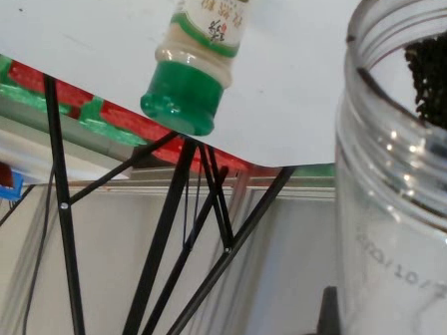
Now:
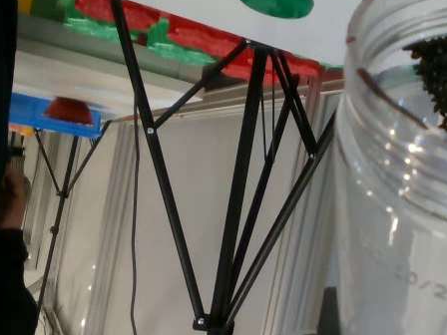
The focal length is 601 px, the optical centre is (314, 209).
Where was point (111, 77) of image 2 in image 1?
[38, 145]
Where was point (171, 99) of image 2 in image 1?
[97, 173]
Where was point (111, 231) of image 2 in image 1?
[15, 299]
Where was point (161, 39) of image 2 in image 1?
[93, 116]
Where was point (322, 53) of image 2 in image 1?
[251, 153]
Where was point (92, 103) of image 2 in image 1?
[16, 166]
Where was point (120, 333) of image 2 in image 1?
out of view
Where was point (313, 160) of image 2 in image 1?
[229, 253]
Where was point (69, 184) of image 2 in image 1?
out of view
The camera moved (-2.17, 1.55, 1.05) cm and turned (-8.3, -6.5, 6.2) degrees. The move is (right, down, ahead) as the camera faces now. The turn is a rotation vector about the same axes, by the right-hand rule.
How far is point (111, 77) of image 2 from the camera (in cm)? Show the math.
Match in image 1: (38, 145)
Lens distortion: small
Without the rotation = (38, 145) rotated by (8.3, 6.5, -6.2) degrees = (102, 86)
Parallax in x = 102 − 111 = -9 px, too small to triangulate
Estimated depth ≈ 117.8 cm
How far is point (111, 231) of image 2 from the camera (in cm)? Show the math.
Match in image 1: (15, 299)
Lens distortion: small
Without the rotation = (15, 299) rotated by (8.3, 6.5, -6.2) degrees = (105, 235)
Parallax in x = 105 − 111 = -6 px, too small to triangulate
Estimated depth ≈ 283.4 cm
